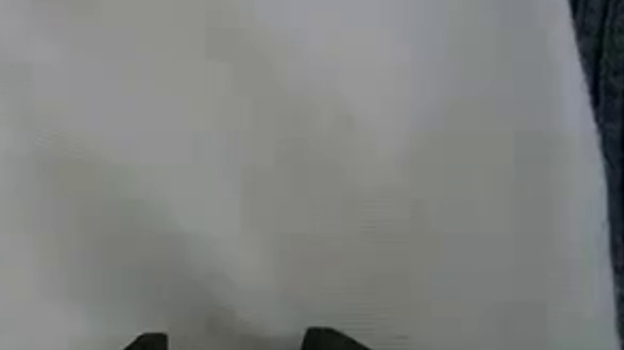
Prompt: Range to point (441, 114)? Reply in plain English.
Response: Estimated at 12.6 centimetres.

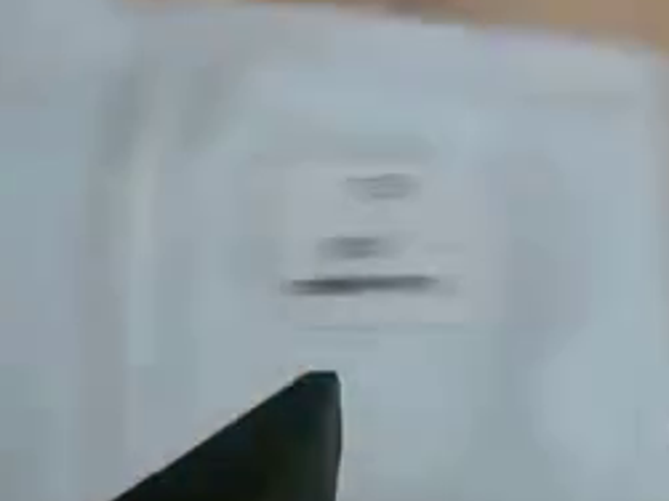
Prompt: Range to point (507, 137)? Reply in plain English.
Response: Estimated at 21.1 centimetres.

